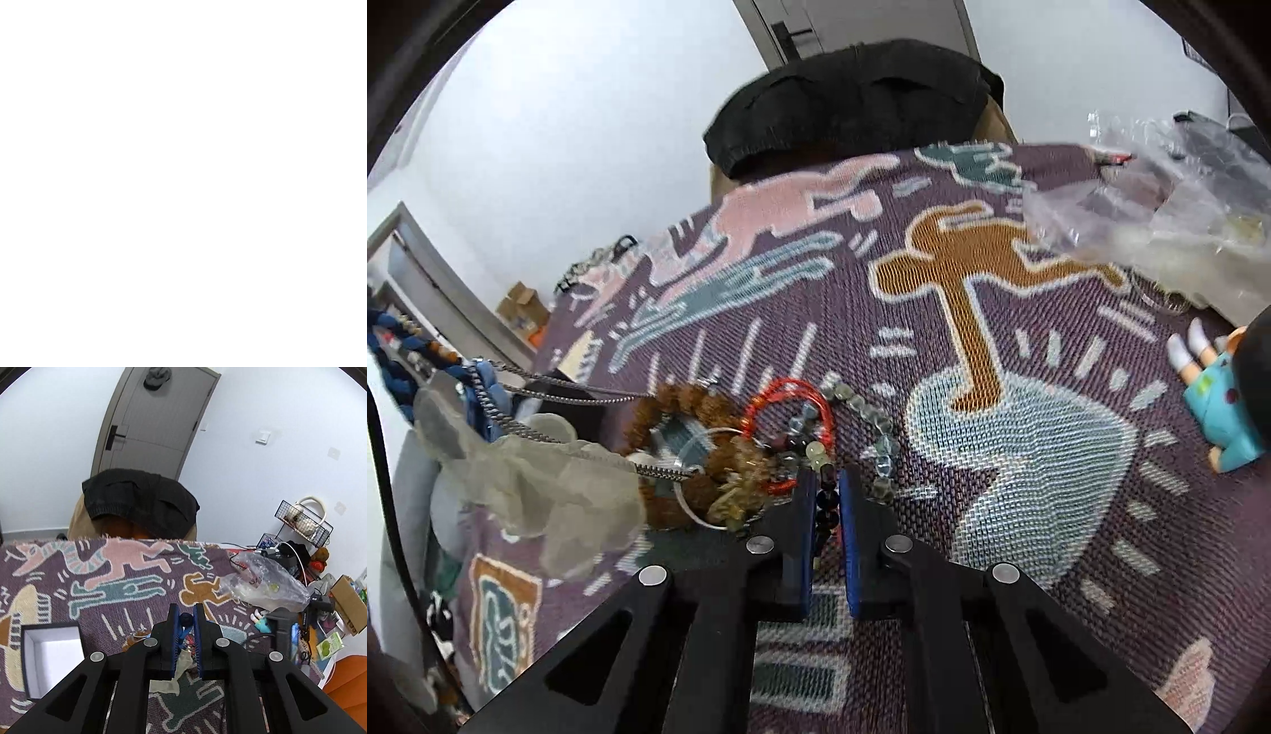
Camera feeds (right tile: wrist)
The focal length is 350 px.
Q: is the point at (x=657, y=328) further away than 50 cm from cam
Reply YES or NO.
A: NO.
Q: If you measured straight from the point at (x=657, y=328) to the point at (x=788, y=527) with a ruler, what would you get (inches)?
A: 10.6 in.
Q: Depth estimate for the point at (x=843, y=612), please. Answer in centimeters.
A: 12.0 cm.
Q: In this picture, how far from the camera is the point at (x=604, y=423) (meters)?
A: 0.244 m.
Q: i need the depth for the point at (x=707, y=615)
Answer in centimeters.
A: 5.5 cm.
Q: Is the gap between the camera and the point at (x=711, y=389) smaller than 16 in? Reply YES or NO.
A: YES.
